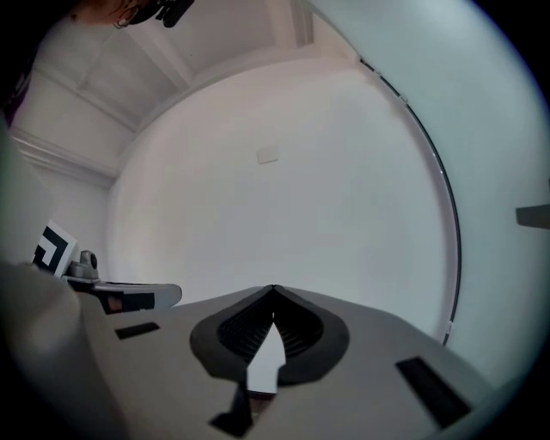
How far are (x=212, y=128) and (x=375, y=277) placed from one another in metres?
1.189

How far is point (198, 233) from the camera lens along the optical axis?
59.5 centimetres

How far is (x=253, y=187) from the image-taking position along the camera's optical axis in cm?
57.2

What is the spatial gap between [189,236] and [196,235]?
0.048 metres

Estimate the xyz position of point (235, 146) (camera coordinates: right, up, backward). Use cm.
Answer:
(-21.2, 40.5, -62.0)

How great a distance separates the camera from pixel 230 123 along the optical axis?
651 millimetres

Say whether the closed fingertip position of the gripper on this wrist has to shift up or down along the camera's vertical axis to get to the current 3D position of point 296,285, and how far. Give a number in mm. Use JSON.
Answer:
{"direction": "down", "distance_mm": 206}

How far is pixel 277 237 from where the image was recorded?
1.737 feet

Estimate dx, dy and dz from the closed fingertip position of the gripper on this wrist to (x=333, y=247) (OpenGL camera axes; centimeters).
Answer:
(24.4, -4.6, -38.3)

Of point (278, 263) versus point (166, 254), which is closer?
point (278, 263)

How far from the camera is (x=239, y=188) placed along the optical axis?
1.915 feet

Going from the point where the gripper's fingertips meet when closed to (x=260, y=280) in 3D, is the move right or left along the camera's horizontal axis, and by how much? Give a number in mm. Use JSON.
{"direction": "left", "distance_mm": 52}

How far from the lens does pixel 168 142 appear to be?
0.748 meters

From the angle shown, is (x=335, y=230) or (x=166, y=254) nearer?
(x=335, y=230)

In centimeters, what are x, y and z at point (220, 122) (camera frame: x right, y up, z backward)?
(-34.4, 63.4, -66.9)

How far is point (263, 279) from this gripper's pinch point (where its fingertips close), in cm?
45.4

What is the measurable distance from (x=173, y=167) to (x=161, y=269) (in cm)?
65.6

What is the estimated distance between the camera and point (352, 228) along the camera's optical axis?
48.5cm

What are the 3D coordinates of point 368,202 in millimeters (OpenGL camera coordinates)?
(400, 86, -484)

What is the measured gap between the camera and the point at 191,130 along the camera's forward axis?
2.337 ft

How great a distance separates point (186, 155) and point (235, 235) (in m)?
0.633

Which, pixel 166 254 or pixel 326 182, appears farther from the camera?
pixel 166 254

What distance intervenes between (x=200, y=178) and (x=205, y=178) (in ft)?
0.122

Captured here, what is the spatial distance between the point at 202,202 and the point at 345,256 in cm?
70.9

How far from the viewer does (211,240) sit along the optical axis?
57.7 centimetres
